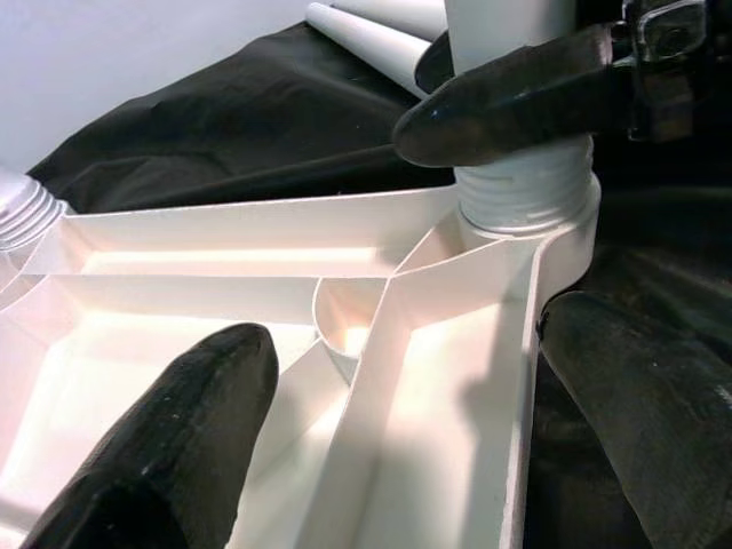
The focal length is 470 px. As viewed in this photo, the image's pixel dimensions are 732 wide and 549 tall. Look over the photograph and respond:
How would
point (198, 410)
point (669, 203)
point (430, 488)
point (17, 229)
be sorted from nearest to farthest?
1. point (198, 410)
2. point (430, 488)
3. point (669, 203)
4. point (17, 229)

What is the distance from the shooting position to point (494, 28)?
123 mm

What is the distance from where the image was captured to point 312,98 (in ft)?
1.08

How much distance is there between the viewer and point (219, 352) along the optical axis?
79mm

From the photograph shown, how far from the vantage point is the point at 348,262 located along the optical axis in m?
0.22

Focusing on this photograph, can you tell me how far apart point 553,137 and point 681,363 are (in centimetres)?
7.0

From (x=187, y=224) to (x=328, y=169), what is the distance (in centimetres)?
8.3

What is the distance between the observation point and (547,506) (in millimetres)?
135

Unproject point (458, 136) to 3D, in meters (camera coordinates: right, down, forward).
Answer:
(0.023, -0.037, 0.128)

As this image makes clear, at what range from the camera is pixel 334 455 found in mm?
132

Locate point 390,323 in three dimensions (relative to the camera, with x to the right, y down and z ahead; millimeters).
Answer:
(6, 17, 162)

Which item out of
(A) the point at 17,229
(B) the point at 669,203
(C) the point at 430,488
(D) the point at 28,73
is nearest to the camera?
(C) the point at 430,488

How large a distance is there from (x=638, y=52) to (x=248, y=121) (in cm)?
29.3

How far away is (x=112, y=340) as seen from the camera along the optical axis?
23.5cm

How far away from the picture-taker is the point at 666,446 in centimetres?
6.6

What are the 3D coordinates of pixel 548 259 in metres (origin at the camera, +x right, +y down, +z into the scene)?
(0.060, -0.005, 0.161)

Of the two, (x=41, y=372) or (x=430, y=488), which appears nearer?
(x=430, y=488)

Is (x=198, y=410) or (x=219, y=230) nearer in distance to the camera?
(x=198, y=410)

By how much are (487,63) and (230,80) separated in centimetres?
32.7

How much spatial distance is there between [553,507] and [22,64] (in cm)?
54.6

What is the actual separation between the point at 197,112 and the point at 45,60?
192 millimetres

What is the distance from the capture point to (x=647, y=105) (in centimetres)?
10.4

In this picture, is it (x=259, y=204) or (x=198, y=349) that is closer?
(x=198, y=349)
